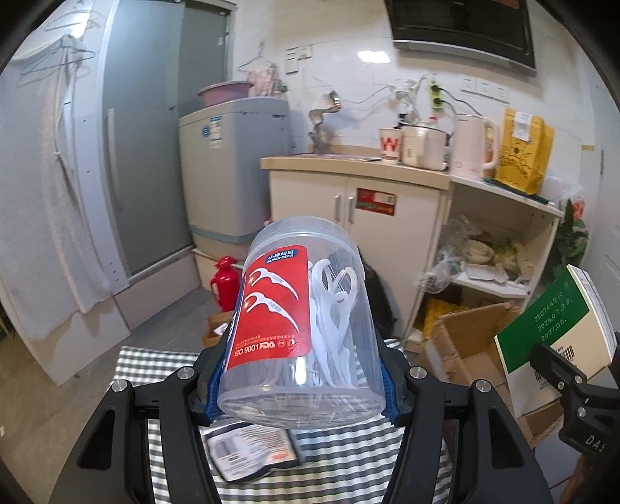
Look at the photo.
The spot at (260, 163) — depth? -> Around 101.9 cm
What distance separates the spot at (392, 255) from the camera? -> Around 83.1 cm
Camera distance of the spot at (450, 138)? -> Around 74.3 cm
